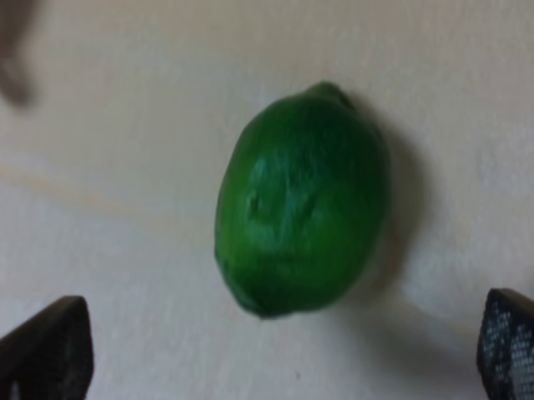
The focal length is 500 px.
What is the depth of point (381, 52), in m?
0.199
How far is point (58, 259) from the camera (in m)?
0.247
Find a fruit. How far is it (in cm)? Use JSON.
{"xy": [300, 201], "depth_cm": 15.9}
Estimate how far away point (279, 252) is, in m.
0.163
